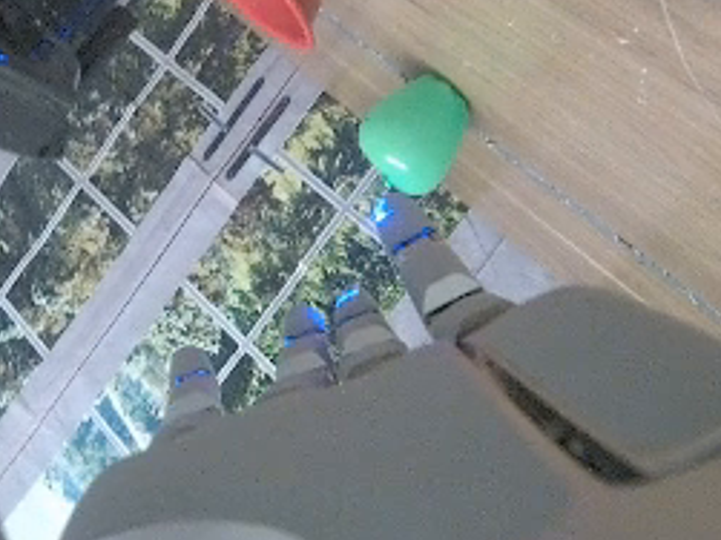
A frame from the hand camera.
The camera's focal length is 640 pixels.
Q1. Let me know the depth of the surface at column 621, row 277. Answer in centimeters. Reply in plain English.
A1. In camera coordinates, the surface at column 621, row 277 has a depth of 55.1 cm.

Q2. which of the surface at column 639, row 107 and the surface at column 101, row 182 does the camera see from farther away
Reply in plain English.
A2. When the surface at column 639, row 107 and the surface at column 101, row 182 are compared by camera distance, the farther is the surface at column 101, row 182.

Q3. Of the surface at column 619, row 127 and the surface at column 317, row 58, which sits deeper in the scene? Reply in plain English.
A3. Given the surface at column 619, row 127 and the surface at column 317, row 58, the farther one from the lens is the surface at column 317, row 58.

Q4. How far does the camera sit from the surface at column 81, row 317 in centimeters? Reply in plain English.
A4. The surface at column 81, row 317 lies at roughly 82.4 cm from the camera.

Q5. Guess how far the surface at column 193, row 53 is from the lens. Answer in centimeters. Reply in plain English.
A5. Along the camera's viewing axis, the surface at column 193, row 53 is 84.9 cm out.

